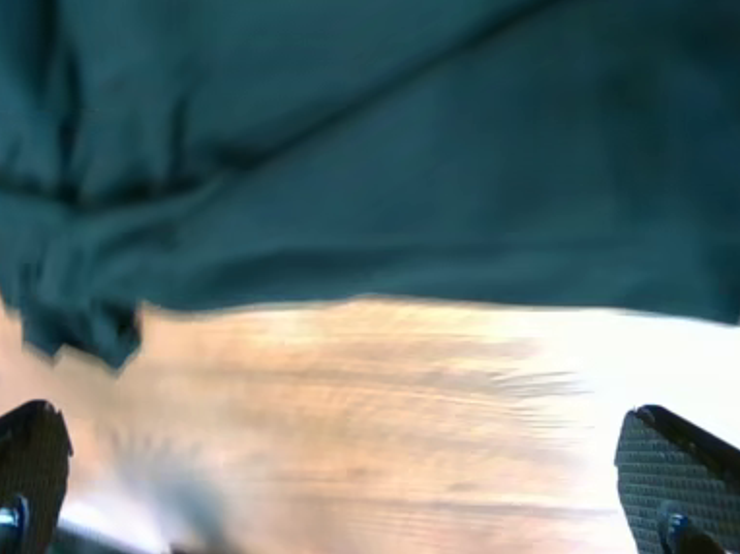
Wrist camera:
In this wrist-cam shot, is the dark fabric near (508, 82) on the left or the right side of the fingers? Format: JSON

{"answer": "right"}

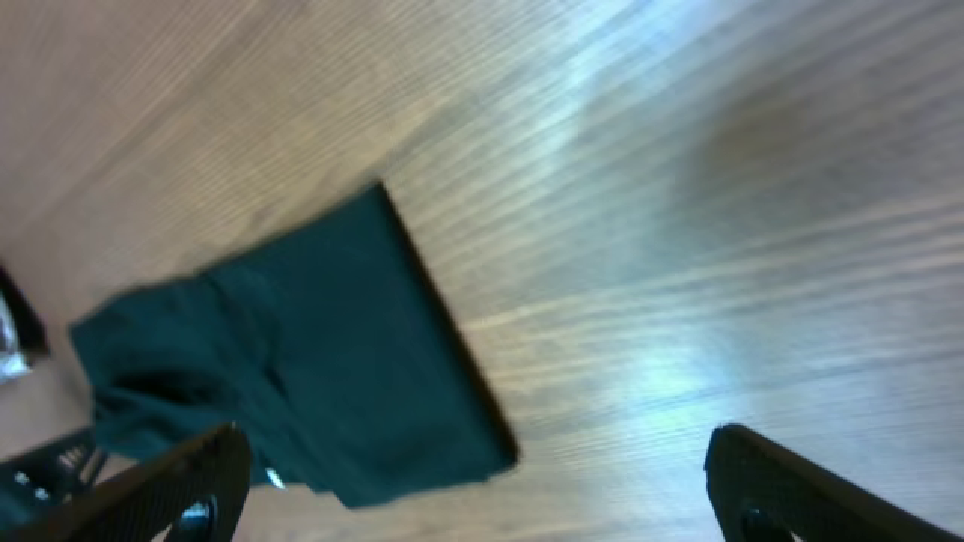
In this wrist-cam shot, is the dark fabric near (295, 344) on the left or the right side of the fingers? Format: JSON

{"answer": "left"}

